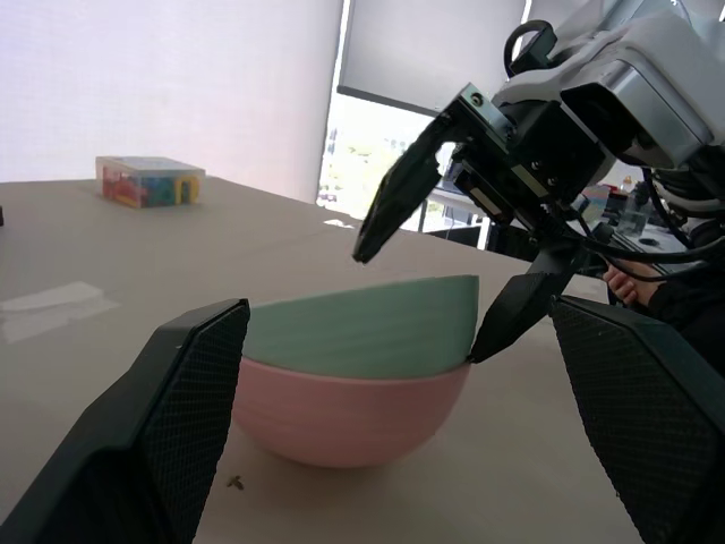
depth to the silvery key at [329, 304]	not in the image
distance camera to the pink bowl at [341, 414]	6.8 inches
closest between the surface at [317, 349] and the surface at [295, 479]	the surface at [317, 349]
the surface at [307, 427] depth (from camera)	6.9 inches
